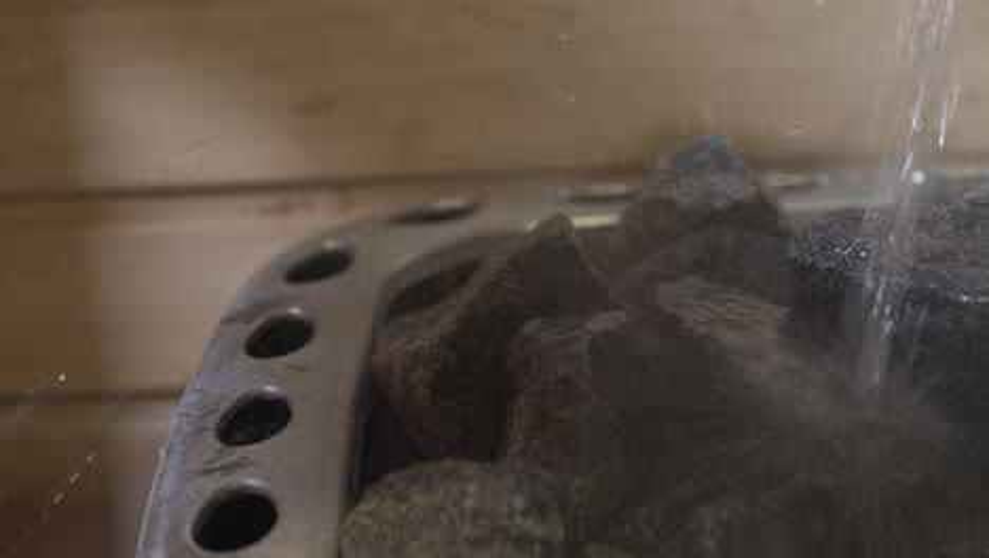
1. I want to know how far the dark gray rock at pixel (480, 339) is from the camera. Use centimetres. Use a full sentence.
From the viewpoint of this photo, the dark gray rock at pixel (480, 339) is 52.8 cm away.
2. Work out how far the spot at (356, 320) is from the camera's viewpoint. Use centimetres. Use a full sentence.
The picture puts the spot at (356, 320) at a depth of 62.5 cm.
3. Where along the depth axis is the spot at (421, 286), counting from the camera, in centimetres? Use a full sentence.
The camera depth at the spot at (421, 286) is 66.8 cm.
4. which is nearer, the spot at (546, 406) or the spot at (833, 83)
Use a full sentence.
From the camera's viewpoint, the closer of the spot at (546, 406) and the spot at (833, 83) is the spot at (546, 406).
